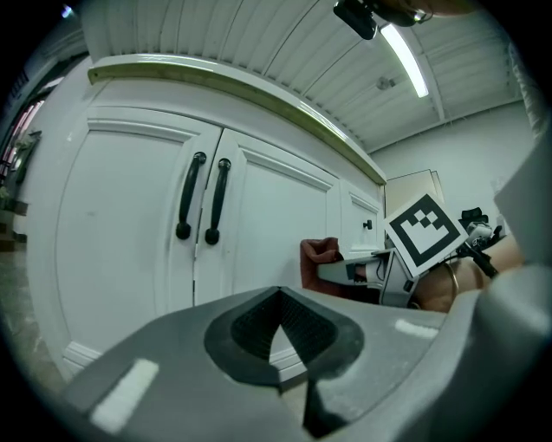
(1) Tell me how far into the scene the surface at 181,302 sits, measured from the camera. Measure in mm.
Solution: 131mm
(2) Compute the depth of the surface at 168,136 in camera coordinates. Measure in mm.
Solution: 143mm
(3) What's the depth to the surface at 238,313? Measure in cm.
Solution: 6.3cm
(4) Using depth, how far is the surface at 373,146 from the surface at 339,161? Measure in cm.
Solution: 328.4cm
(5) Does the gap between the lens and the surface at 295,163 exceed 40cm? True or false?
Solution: False
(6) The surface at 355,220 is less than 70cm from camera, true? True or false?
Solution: True
